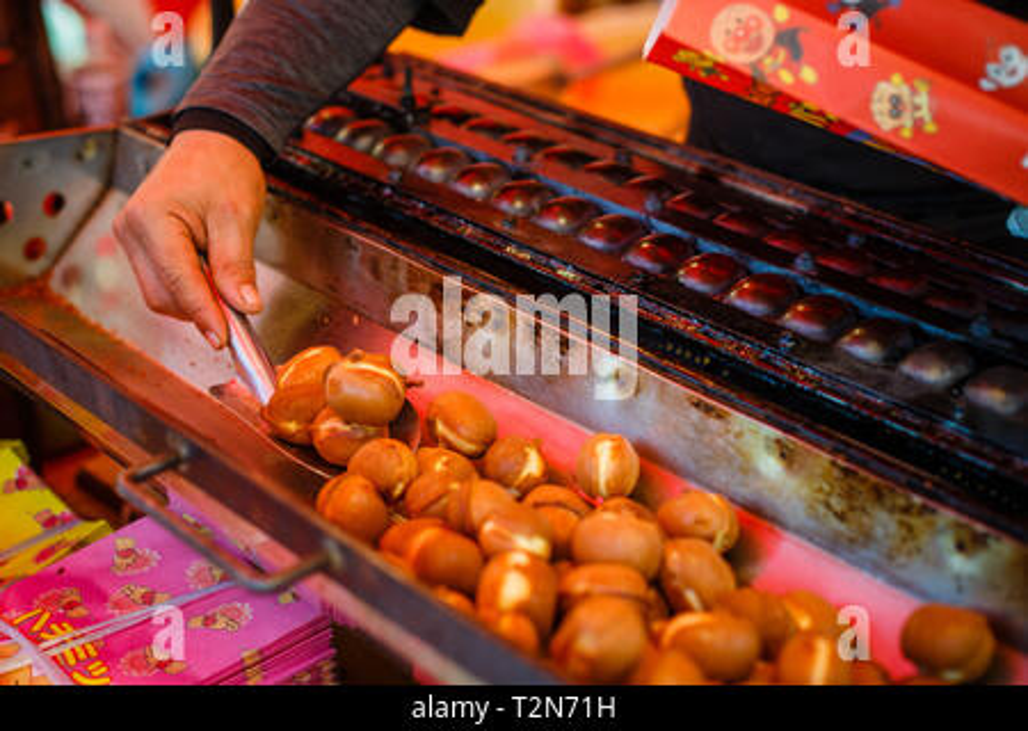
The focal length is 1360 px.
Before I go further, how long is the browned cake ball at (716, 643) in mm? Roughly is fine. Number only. 43
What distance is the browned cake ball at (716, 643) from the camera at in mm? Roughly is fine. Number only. 607
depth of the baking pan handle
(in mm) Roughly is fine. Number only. 612
